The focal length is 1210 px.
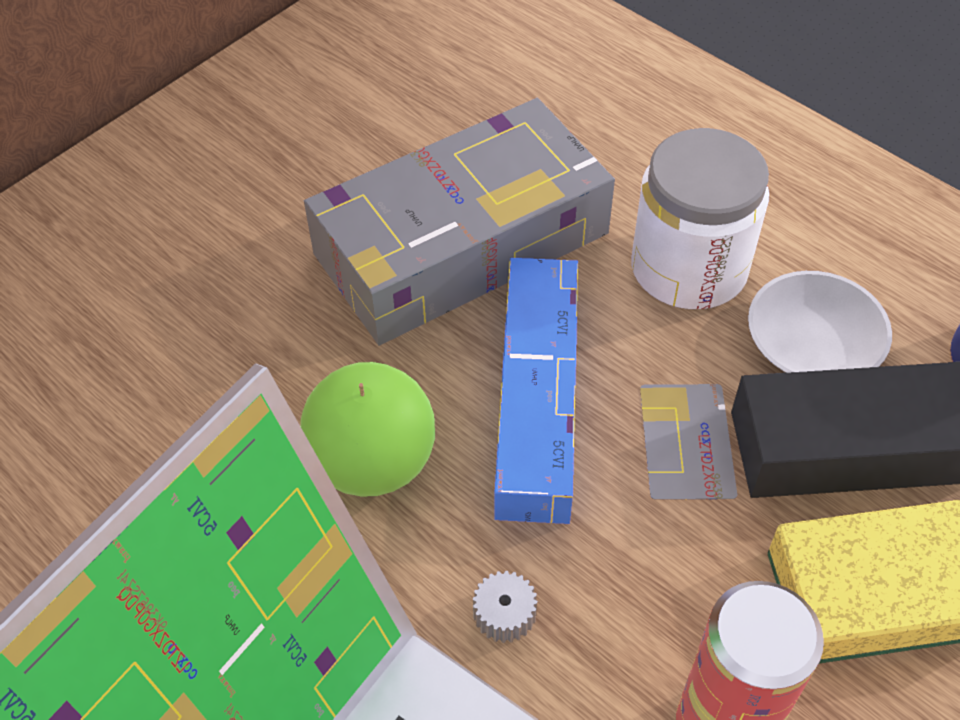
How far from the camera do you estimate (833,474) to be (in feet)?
2.413

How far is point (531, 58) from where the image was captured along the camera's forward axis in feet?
3.258

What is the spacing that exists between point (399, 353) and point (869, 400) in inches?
11.98

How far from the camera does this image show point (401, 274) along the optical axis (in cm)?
78.6

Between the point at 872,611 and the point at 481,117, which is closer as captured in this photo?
the point at 872,611

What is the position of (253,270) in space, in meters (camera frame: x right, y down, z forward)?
(-0.161, -0.064, 0.865)

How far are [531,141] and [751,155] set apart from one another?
0.517 ft

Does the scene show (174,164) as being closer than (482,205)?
No

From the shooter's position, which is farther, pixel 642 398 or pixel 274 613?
pixel 642 398

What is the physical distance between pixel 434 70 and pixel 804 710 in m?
0.573

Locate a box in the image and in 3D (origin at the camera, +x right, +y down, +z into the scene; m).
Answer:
(458,217), at (-0.014, -0.096, 0.815)

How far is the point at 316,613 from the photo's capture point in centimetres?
62.2

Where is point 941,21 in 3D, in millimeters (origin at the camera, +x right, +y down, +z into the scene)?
(790, -579, 2078)

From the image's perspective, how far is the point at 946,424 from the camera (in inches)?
28.85

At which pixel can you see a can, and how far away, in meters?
(753, 655), 0.554 meters

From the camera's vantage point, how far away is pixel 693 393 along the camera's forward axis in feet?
2.621

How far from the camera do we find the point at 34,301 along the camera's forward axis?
85.0 centimetres

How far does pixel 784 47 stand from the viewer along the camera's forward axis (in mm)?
2043

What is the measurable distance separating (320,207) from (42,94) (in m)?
0.256
